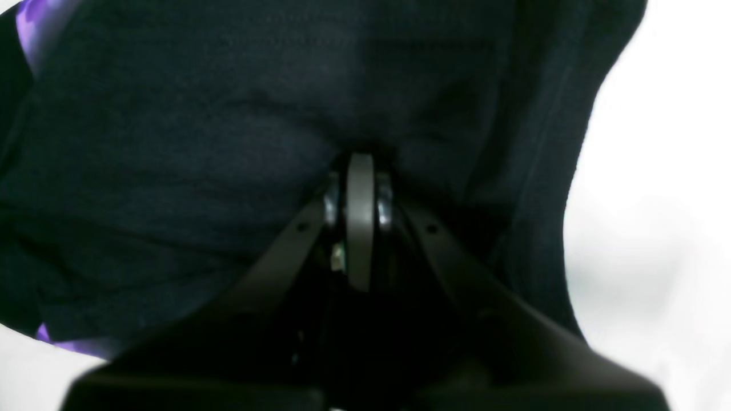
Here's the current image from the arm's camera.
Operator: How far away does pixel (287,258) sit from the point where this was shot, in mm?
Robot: Approximately 74 millimeters
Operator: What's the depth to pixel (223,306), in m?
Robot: Approximately 0.060 meters
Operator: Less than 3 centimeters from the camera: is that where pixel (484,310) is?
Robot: Nope
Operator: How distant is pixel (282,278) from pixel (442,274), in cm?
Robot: Approximately 3.5 centimeters
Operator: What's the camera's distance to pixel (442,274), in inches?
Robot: Approximately 2.7 inches
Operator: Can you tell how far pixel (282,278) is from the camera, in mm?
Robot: Approximately 68 millimeters
